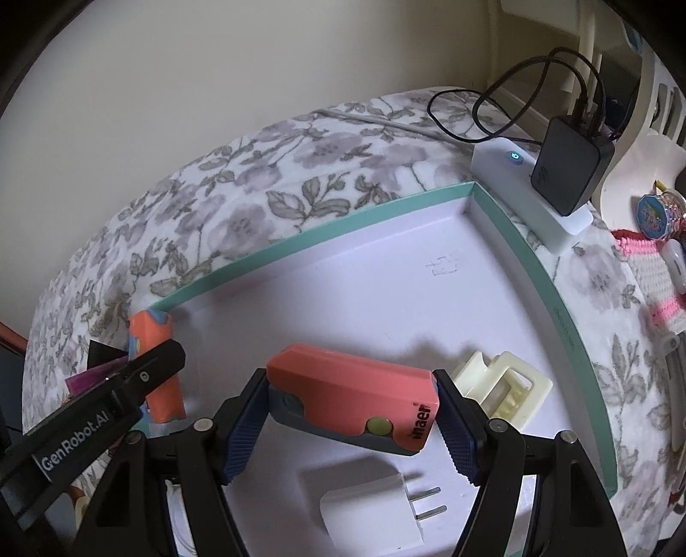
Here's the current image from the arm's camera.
<question>Could you estimate how far the point at [542, 433] is from the camera?
Options: 40.1 cm | 26.0 cm | 10.9 cm | 16.8 cm</question>
<answer>10.9 cm</answer>
<question>distance camera the point at [221, 308]
Options: 18.6 cm | 31.8 cm</question>
<answer>18.6 cm</answer>
<question>Distance of the point at [289, 440] from the lens?
Options: 13.8 cm | 27.3 cm | 19.4 cm | 9.8 cm</question>
<answer>13.8 cm</answer>
<question>Which one is farther, camera-wise: the point at [164, 323] or the point at [317, 408]?
Options: the point at [317, 408] | the point at [164, 323]</question>
<answer>the point at [164, 323]</answer>
<question>Depth comparison between the point at [423, 171] and the point at [293, 525]: which is farther?
Options: the point at [423, 171] | the point at [293, 525]</question>
<answer>the point at [423, 171]</answer>
<question>how far away is the point at [221, 308] from the point at [289, 440]
Options: 24.0 cm | 11.0 cm</question>
<answer>11.0 cm</answer>
